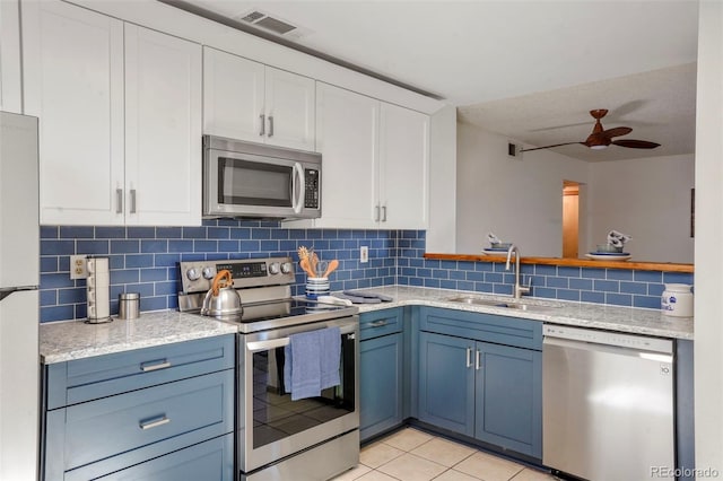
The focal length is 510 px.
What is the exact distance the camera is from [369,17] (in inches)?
95.8

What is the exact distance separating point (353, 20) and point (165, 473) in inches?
85.6

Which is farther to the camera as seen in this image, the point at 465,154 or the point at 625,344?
the point at 465,154

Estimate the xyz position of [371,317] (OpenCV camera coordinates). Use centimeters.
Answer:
(6, 45, 299)

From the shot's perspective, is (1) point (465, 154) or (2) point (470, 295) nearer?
(2) point (470, 295)

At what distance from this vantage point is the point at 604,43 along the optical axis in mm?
2732

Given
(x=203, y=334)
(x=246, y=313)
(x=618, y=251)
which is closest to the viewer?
(x=203, y=334)

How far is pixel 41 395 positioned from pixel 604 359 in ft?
7.83

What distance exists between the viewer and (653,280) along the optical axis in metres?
2.83

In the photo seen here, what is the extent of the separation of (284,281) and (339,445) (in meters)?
0.99

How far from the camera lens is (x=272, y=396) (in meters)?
2.35

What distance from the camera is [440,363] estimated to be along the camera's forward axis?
3.15m

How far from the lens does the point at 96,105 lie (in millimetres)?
2074

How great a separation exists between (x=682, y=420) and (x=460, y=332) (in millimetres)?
1165

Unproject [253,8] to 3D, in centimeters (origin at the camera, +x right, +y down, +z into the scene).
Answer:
(-50, -107, 234)

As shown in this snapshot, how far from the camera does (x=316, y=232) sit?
11.1 feet

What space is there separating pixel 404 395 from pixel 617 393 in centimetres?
127

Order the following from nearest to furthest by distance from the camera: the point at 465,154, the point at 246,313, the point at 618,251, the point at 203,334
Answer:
the point at 203,334, the point at 246,313, the point at 618,251, the point at 465,154

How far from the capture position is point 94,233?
236cm

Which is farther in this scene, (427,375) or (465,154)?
(465,154)

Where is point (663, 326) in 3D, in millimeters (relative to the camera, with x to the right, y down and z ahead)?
(1405, 402, 2371)

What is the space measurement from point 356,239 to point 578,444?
74.7 inches

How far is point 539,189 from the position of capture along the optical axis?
20.9ft
